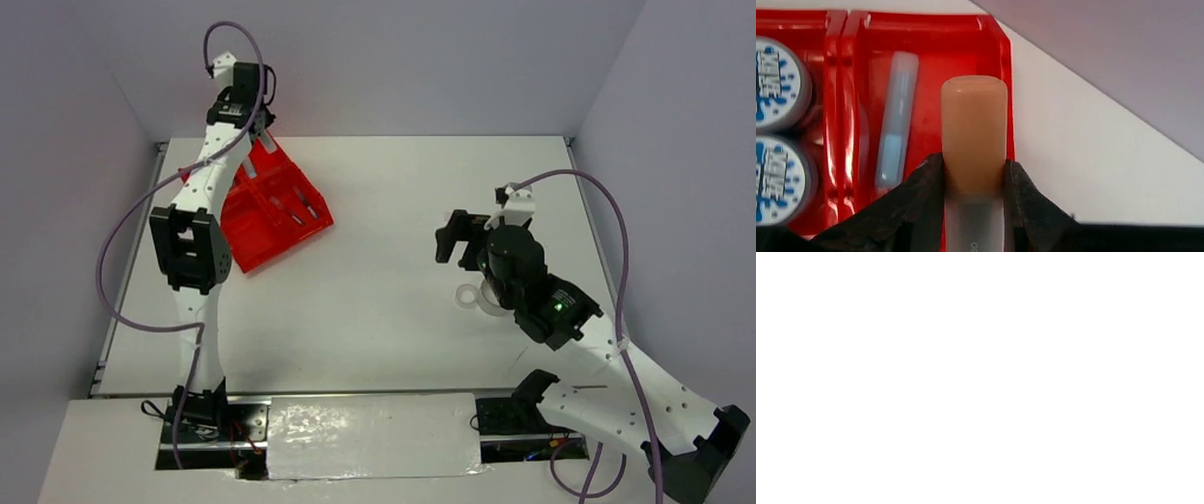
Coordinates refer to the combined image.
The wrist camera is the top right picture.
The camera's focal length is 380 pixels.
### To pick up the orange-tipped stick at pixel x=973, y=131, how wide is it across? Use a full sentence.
The estimated width of the orange-tipped stick at pixel x=973, y=131 is 24 millimeters.

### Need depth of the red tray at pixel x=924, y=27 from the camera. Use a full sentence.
The estimated depth of the red tray at pixel x=924, y=27 from the camera is 308 millimeters.

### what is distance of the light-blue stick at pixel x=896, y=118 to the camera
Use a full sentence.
In camera coordinates, the light-blue stick at pixel x=896, y=118 has a depth of 320 millimeters.

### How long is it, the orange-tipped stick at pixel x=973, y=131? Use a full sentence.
The longest visible dimension of the orange-tipped stick at pixel x=973, y=131 is 45 millimeters.

